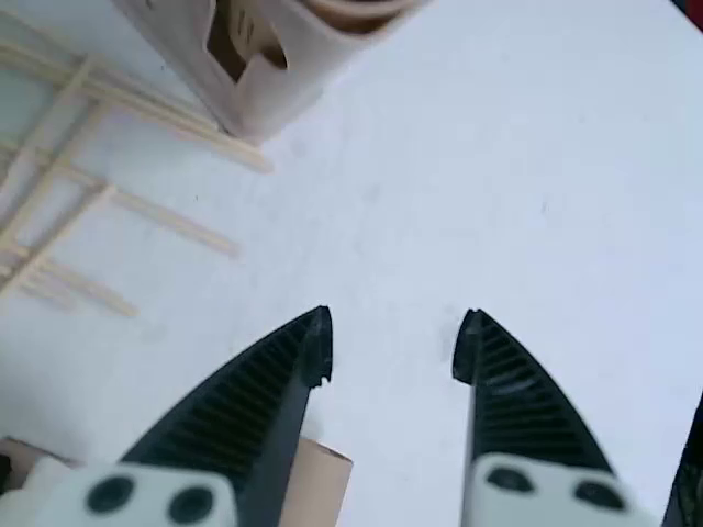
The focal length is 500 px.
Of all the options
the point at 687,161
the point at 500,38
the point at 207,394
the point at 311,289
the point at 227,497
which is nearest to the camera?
the point at 227,497

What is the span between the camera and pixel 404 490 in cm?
33.9

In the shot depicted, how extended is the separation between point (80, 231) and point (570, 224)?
351 millimetres

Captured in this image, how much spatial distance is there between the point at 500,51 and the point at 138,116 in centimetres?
26.4

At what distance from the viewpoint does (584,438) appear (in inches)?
3.48

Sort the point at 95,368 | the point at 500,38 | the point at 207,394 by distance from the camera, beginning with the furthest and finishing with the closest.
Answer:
1. the point at 500,38
2. the point at 95,368
3. the point at 207,394

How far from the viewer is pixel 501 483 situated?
76 mm

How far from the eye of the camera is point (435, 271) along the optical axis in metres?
0.352

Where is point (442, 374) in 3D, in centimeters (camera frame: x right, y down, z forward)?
(6.8, 8.4, 35.3)

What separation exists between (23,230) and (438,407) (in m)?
0.275

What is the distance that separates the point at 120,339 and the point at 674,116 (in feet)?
1.628

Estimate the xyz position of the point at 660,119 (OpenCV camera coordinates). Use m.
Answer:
(0.285, -0.124, 0.452)

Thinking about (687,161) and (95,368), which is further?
(687,161)

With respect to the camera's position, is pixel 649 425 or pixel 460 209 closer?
pixel 460 209

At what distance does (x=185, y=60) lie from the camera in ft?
0.904

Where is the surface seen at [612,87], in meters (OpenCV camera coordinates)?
(0.227, -0.144, 0.426)

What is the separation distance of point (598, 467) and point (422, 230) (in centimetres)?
27.2

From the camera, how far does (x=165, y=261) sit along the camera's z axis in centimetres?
27.7

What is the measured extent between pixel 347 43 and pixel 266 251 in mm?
167

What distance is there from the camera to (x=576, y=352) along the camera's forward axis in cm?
40.3

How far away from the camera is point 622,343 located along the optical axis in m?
0.424

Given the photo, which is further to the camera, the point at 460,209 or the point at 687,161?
the point at 687,161

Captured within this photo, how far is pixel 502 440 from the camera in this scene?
0.285 feet
